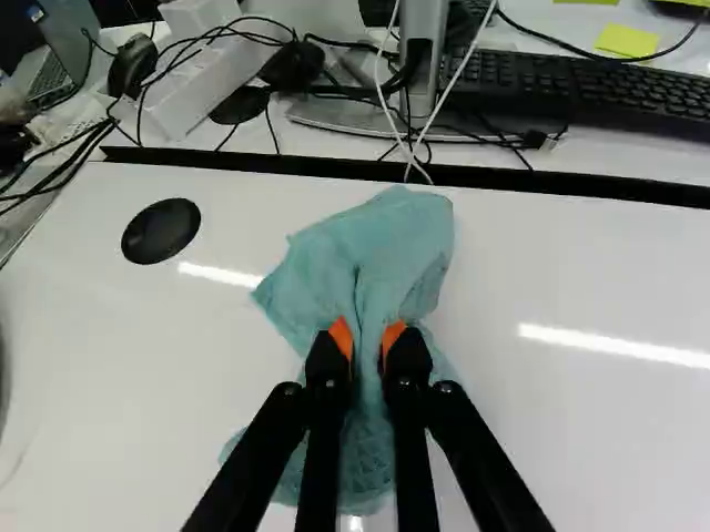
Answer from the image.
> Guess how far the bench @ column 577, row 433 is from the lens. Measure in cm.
About 17.8 cm from the camera.
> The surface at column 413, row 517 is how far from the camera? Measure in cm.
It's roughly 7.7 cm from the lens.
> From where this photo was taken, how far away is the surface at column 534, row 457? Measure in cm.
It's about 17.5 cm away.
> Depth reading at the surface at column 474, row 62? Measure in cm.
Looks like 32.2 cm.
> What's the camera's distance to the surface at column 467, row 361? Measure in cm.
20.6 cm.
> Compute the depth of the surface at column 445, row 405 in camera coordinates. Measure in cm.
That's 11.5 cm.
